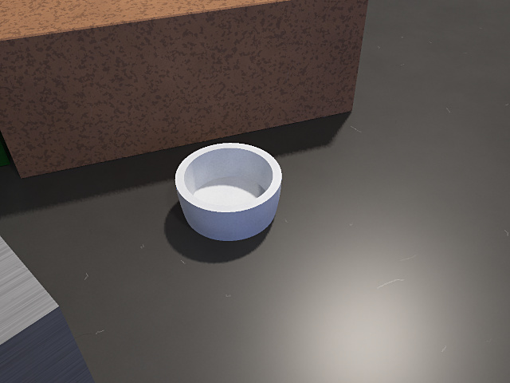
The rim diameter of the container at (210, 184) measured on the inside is 4.7 cm.
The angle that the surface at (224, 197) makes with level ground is 0°.
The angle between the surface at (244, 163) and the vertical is 5°.
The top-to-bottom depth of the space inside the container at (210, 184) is 2.0 cm.
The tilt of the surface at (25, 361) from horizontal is 90°.
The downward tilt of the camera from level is 42°.
